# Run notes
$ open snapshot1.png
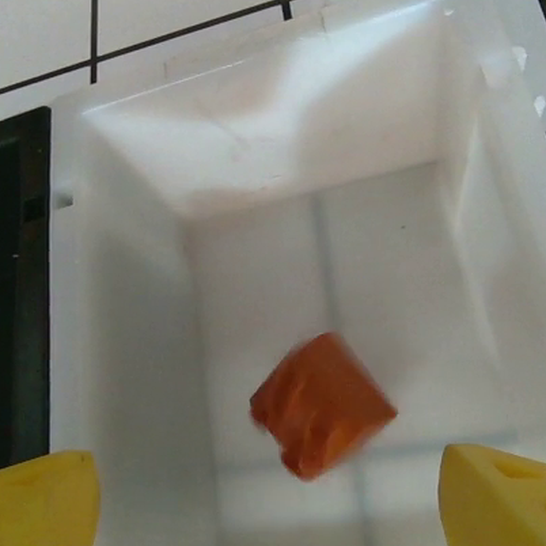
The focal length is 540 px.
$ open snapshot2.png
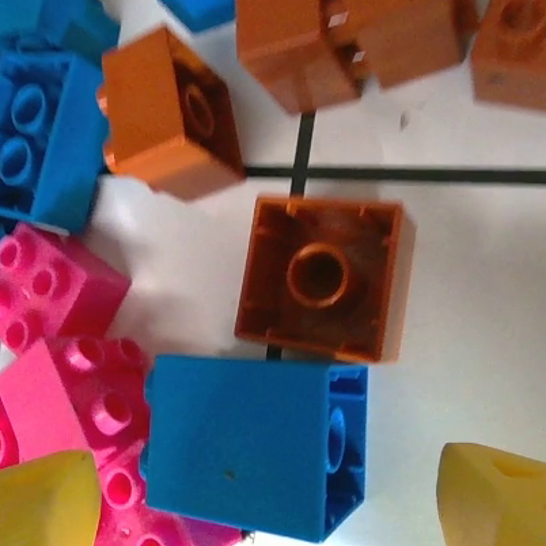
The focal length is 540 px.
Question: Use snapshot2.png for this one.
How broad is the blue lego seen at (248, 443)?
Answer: The blue lego seen at (248, 443) measures 3.1 cm across.

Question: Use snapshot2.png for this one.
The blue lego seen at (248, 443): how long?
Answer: The true length of the blue lego seen at (248, 443), not its pixel size, is 4.9 cm.

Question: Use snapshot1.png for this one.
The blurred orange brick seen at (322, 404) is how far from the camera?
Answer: As far as I can tell, the blurred orange brick seen at (322, 404) is 16.0 cm from the camera.

